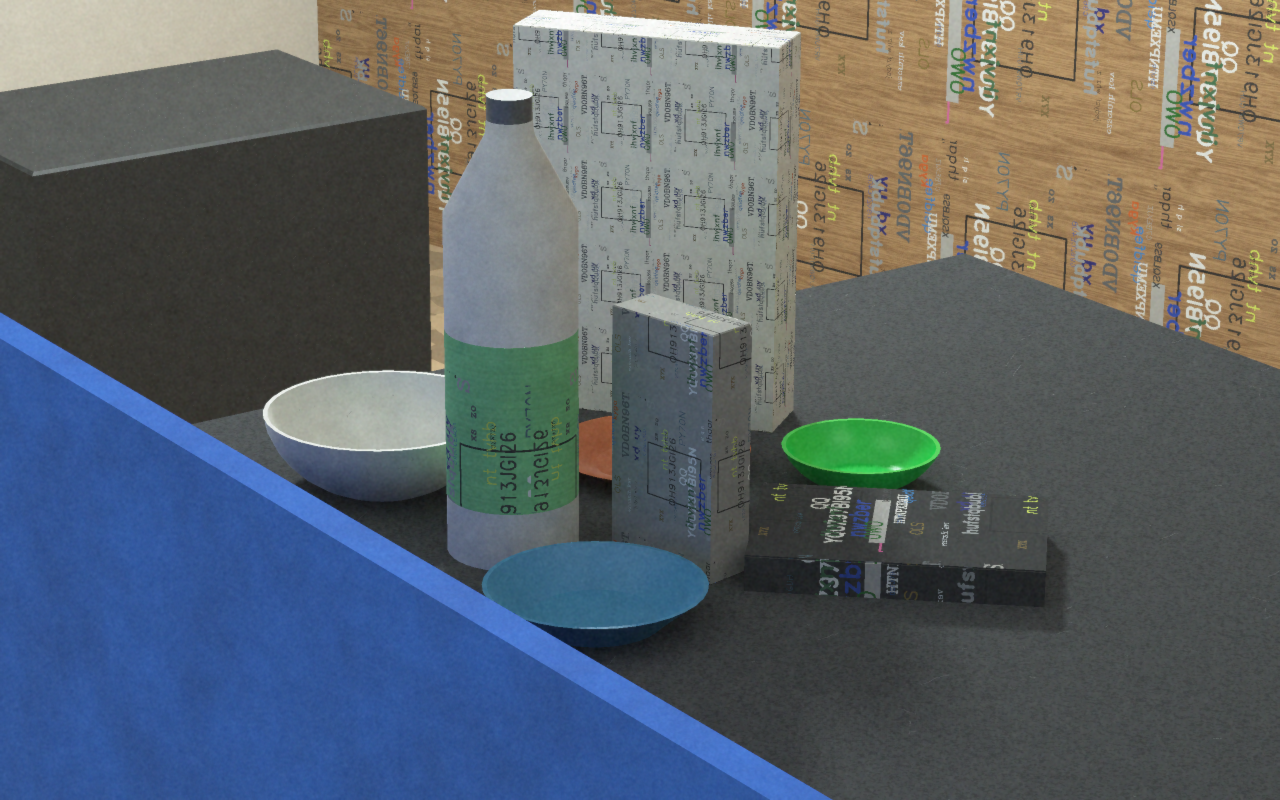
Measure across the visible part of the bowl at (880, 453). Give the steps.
True size ≈ 10.8 cm
Edges: (783, 449), (936, 456)
Apparent size = sqrt((936 - 783)^2 + (456 - 449)^2) = 153 px
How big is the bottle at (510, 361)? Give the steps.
True size ≈ 30.6 cm
Edges: (508, 89), (512, 554)
Apparent size = sqrt((512 - 508)^2 + (554 - 89)^2) = 465 px
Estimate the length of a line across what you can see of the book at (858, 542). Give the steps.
True size ≈ 19.3 cm
Edges: (749, 537), (1046, 552)
Apparent size = sqrt((1046 - 749)^2 + (552 - 537)^2) = 297 px
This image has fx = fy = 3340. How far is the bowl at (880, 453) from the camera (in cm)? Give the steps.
Depth = focal length * true size / apparent size = 3340 * 10.8 / 153 = 235.8 cm
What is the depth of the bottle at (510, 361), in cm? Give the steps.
Depth = focal length * true size / apparent size = 3340 * 30.6 / 465 = 219.8 cm
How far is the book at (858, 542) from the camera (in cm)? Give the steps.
Depth = focal length * true size / apparent size = 3340 * 19.3 / 297 = 217.0 cm
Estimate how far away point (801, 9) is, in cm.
535.2
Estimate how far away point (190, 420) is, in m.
4.176
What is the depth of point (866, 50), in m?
5.285
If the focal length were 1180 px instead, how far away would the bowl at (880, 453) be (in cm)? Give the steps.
Depth = focal length * true size / apparent size = 1180 * 10.8 / 153 = 83.3 cm
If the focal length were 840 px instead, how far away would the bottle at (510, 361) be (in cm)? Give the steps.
Depth = focal length * true size / apparent size = 840 * 30.6 / 465 = 55.3 cm
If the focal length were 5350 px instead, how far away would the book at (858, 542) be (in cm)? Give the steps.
Depth = focal length * true size / apparent size = 5350 * 19.3 / 297 = 347.7 cm
